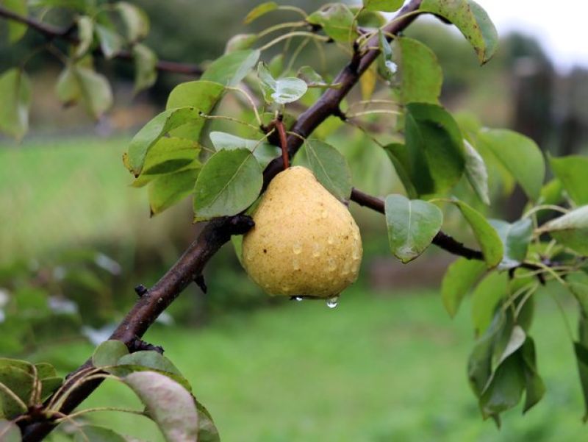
### Planning a pinch grasp on the green leaf at (433, 148): how wide is it? A rough figure will do. Use a full sentence.
Measured across, the green leaf at (433, 148) comes to 0.04 meters.

### Measure longest side of the green leaf at (433, 148). A rough figure will do. Use a full sentence.
Tip to tip, the green leaf at (433, 148) measures about 0.06 meters.

### check: width of the pear at (301, 240) < 0.1 meters?
yes

### Estimate depth: the pear stem at (283, 141). A rough figure will do. Use a full sentence.
The range from the camera to the pear stem at (283, 141) is 0.73 meters.

